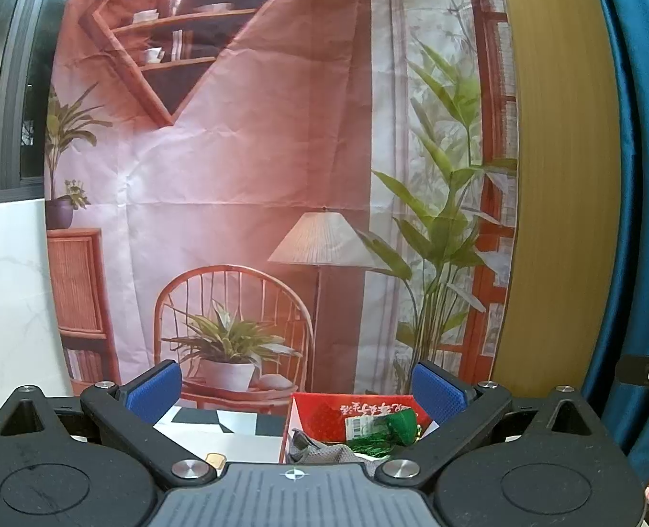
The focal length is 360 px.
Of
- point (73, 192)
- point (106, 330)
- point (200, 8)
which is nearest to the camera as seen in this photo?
point (200, 8)

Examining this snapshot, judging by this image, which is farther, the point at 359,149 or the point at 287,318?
the point at 287,318

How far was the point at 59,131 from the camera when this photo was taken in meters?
0.761

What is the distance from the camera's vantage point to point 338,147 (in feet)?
2.545

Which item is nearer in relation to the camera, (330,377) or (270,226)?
(270,226)

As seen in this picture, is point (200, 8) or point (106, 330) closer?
point (200, 8)

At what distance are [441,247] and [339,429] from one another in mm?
472

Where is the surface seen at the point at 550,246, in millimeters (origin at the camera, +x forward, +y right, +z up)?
(762, 568, 46)

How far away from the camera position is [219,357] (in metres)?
0.870

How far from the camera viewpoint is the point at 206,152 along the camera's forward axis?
2.557ft

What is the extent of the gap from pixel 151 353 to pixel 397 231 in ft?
2.366

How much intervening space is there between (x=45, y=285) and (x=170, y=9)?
959 mm

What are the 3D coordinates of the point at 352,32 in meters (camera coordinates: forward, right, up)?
(0.719, 0.077, 0.552)

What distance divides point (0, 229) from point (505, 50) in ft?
5.183

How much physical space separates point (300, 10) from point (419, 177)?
503 millimetres

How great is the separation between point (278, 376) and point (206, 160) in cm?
57.1

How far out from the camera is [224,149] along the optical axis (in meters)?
0.778

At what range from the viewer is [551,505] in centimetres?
4.1

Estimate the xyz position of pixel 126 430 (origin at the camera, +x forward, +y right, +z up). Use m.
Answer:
(0.065, -0.044, -0.038)

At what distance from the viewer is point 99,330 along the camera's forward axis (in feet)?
2.823

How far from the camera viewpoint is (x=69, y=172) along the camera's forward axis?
2.567 ft

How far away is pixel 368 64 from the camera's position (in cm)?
73.7

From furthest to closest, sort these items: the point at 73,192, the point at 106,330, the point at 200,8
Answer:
1. the point at 106,330
2. the point at 73,192
3. the point at 200,8
